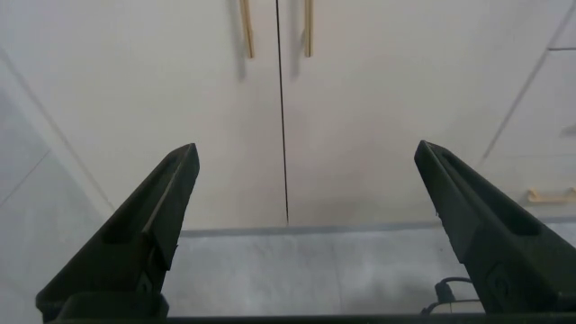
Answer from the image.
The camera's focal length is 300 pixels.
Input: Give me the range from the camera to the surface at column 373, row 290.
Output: 76.4 cm or so.
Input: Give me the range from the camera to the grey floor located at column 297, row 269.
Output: 81.3 cm or so.
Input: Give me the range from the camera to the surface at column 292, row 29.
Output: 41.1 cm or so.
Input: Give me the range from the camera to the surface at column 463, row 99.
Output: 51.1 cm or so.
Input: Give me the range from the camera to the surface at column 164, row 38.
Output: 41.0 cm or so.
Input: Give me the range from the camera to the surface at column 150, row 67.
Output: 43.9 cm or so.
